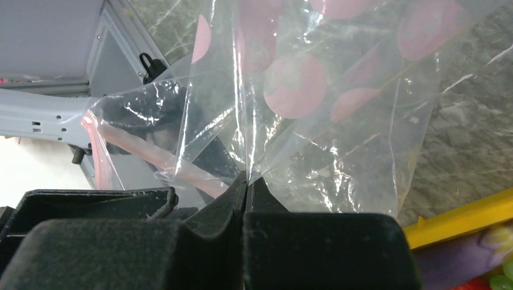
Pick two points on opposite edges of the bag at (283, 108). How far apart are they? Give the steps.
Actual size ≈ 41.5 cm
Opposite edges: (93, 108), (432, 108)
Apparent size = 432 - 93 = 339 px
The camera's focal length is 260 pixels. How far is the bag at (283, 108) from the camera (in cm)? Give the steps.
Distance = focal length × actual size / apparent size = 260 × 41.5 / 339 = 31.8 cm
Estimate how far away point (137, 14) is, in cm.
50.2
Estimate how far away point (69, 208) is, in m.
0.147
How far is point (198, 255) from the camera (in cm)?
4.3
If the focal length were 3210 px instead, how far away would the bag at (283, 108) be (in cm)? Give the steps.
Distance = focal length × actual size / apparent size = 3210 × 41.5 / 339 = 393.0 cm
